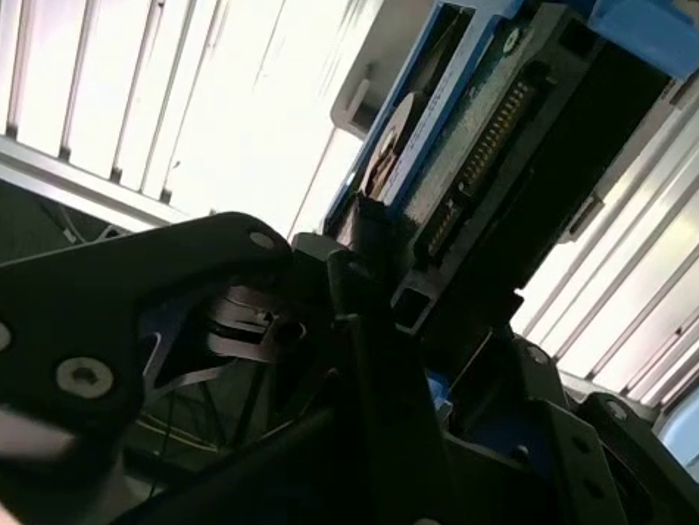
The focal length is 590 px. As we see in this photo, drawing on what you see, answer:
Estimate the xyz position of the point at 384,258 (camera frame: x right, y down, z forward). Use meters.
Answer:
(0.008, -0.001, 0.135)

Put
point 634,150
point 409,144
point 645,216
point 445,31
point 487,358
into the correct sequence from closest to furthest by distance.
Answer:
point 487,358, point 409,144, point 445,31, point 634,150, point 645,216

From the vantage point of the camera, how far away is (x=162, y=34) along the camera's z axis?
413mm

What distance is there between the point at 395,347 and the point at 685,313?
0.477 meters

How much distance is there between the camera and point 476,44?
139 mm

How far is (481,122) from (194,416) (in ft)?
5.498

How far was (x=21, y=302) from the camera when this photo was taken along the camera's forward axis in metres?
0.076

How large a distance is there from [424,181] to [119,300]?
81mm

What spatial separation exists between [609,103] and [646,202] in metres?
0.377

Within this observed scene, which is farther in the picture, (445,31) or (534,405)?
(445,31)

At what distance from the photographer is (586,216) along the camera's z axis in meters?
0.413

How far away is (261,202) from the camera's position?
467mm

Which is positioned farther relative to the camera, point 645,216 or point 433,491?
point 645,216

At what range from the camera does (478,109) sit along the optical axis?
0.124 metres

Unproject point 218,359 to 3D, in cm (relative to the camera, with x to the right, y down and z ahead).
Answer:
(-2.4, 1.8, 10.9)

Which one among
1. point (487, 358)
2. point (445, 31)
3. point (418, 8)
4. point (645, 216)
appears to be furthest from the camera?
point (645, 216)

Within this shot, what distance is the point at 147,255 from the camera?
0.309ft

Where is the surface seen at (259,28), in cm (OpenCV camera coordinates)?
(-6.0, -15.7, 40.5)

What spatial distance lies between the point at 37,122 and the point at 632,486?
473mm

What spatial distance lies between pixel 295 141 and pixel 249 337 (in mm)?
347

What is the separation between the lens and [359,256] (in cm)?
12.4

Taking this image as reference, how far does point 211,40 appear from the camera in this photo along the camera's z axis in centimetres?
41.2

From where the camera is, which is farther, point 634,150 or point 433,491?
point 634,150
